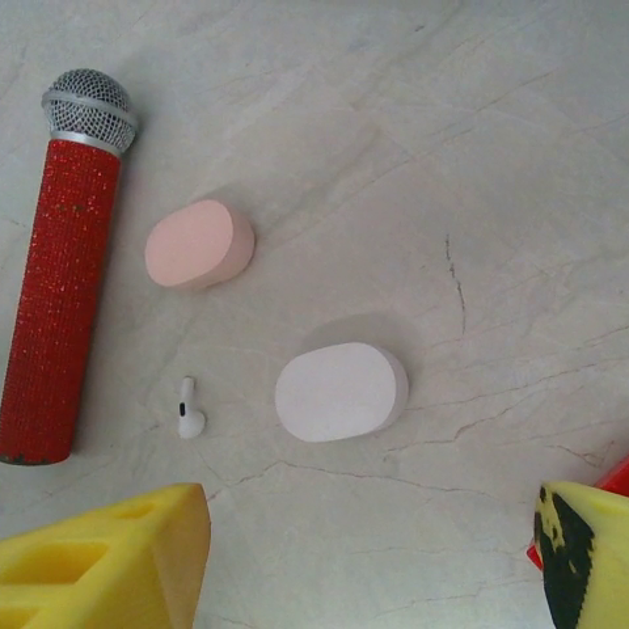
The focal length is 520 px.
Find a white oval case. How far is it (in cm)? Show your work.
Pixel: (340, 391)
Edges: (276, 407), (406, 376)
Size in the image = sqrt((406 - 276)^2 + (407 - 376)^2) = 134 px
True size: about 6.0 cm
Depth = focal length * true size / size in the image = 520 * 6.0 / 134 = 23.3 cm
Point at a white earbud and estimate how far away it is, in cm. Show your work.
Pixel: (189, 410)
Edges: (191, 378), (191, 438)
Size in the image = 438 - 378 = 60 px
True size: about 3.3 cm
Depth = focal length * true size / size in the image = 520 * 3.3 / 60 = 28.6 cm
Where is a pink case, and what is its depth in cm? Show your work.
Pixel: (198, 244)
Edges: (145, 261), (253, 229)
Size in the image = sqrt((253 - 145)^2 + (261 - 229)^2) = 113 px
True size: about 6.2 cm
Depth = focal length * true size / size in the image = 520 * 6.2 / 113 = 28.5 cm
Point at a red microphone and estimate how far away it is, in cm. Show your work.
Pixel: (60, 275)
Edges: (40, 464), (96, 71)
Size in the image = sqrt((96 - 40)^2 + (464 - 71)^2) = 397 px
True size: about 22.7 cm
Depth = focal length * true size / size in the image = 520 * 22.7 / 397 = 29.7 cm
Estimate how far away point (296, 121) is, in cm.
28.0
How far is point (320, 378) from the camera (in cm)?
22.6
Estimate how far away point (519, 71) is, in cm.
23.4
